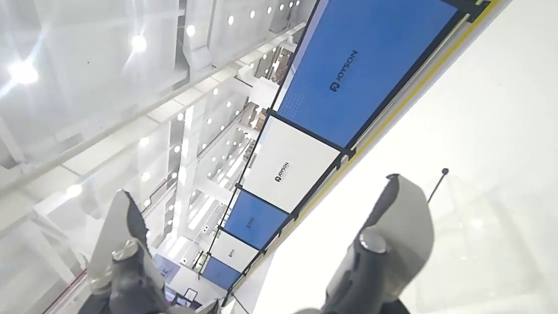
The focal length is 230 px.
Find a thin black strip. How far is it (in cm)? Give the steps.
Position in the image: (278, 116)
Endpoints: (267, 110), (346, 152)
Size in pixels = sqrt((346 - 267)^2 + (152 - 110)^2) = 89 px
True size: about 103.1 cm
Depth = focal length * true size / size in pixels = 230 * 103.1 / 89 = 266.4 cm
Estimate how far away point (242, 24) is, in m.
5.295
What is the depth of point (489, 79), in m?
0.275
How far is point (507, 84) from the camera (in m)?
0.247
